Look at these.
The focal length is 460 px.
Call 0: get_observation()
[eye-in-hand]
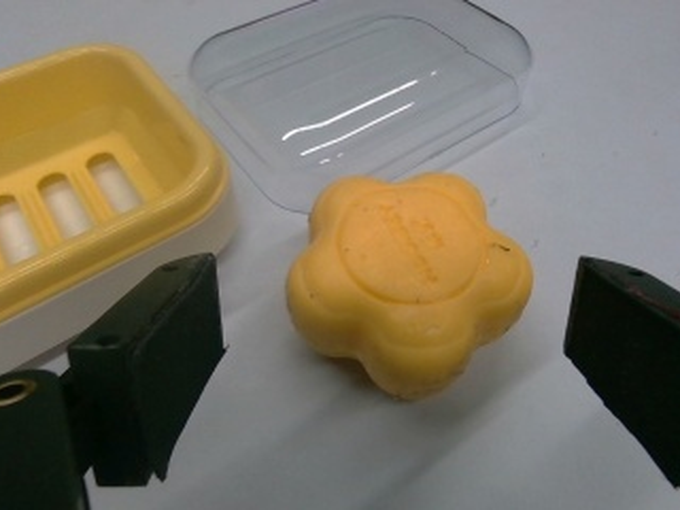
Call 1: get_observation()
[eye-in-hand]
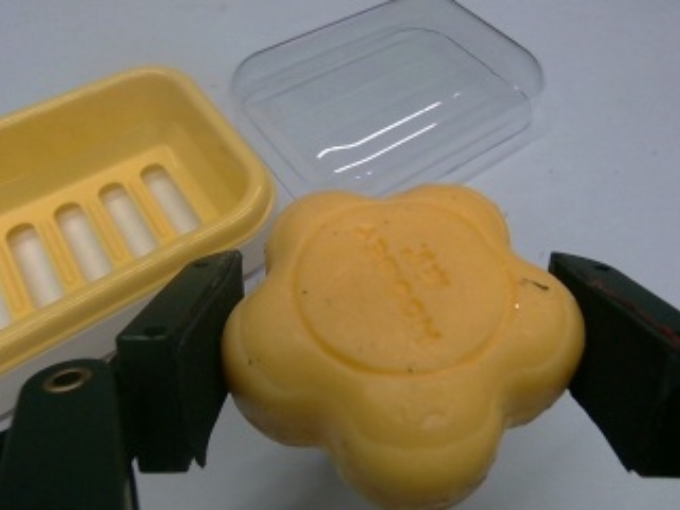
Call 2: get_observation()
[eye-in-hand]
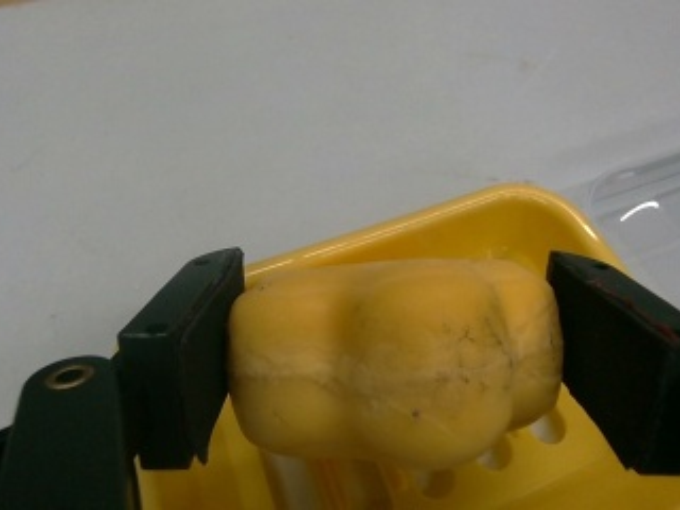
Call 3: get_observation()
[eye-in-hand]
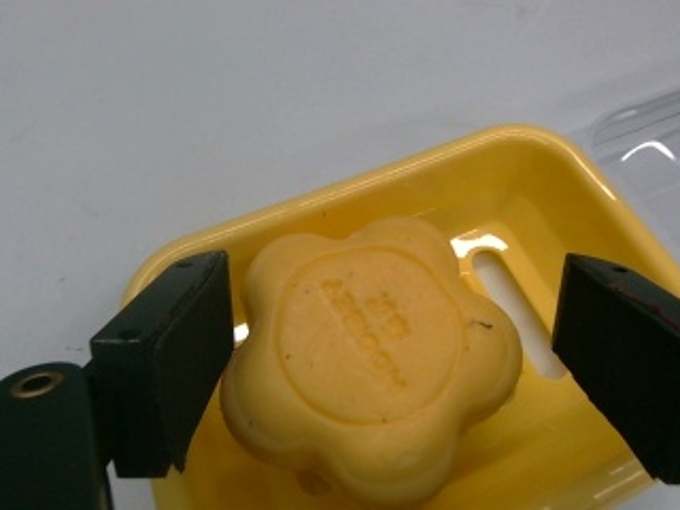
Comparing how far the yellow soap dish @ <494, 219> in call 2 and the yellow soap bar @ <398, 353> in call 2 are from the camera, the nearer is the yellow soap bar.
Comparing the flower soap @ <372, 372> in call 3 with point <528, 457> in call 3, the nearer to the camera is the flower soap @ <372, 372> in call 3.
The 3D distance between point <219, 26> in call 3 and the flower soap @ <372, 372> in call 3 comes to 181 mm.
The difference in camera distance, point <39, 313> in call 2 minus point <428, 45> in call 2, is -69 mm.
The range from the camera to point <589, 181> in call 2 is 178 mm.
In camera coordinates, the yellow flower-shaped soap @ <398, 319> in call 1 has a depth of 68 mm.
